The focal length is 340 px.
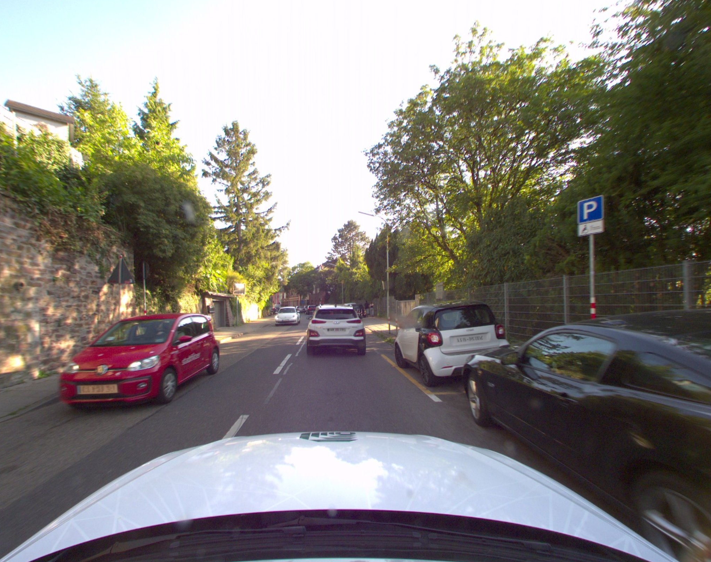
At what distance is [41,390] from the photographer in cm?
581

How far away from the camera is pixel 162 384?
523cm

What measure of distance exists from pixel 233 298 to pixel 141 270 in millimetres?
12758

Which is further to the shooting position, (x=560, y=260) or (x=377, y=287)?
(x=377, y=287)

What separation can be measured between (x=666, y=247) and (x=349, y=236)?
187 ft

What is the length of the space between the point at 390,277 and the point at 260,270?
14044 mm

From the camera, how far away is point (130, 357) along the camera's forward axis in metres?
5.18

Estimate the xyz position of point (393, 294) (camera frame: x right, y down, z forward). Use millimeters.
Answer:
(3113, 1264, 30465)

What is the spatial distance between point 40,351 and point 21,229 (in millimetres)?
2622

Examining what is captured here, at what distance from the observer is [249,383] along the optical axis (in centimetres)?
665

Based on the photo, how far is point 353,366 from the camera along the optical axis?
27.9 feet

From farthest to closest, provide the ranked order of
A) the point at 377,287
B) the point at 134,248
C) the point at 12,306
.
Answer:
the point at 377,287 → the point at 134,248 → the point at 12,306

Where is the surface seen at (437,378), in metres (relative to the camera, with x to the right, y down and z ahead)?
(1.52, 1.86, 6.59)

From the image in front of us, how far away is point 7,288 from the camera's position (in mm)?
6123

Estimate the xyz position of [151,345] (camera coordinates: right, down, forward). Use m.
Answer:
(-3.57, 1.11, 5.53)

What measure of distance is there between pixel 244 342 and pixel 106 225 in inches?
291

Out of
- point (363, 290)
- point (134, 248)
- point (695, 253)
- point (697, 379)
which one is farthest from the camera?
point (363, 290)

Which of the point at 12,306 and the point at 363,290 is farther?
the point at 363,290

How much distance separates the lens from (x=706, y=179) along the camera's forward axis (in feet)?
17.7

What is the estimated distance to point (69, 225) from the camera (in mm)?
7743

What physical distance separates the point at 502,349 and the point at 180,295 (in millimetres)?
13421

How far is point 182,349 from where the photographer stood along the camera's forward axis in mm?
5942
